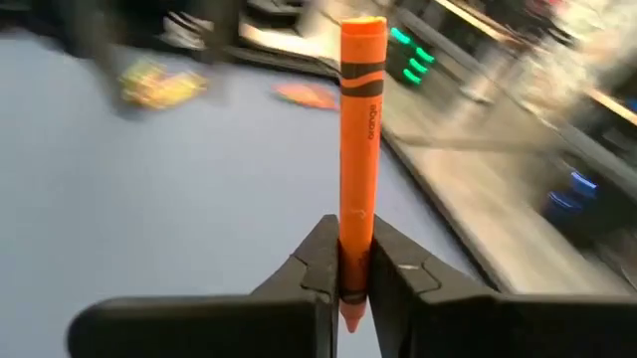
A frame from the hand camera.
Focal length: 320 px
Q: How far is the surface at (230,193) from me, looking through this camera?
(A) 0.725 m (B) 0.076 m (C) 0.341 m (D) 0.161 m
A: (C) 0.341 m
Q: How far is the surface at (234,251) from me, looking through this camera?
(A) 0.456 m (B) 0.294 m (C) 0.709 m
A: (B) 0.294 m
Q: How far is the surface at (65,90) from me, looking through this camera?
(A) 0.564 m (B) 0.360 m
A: (B) 0.360 m
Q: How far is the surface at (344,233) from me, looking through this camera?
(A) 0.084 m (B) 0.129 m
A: (A) 0.084 m
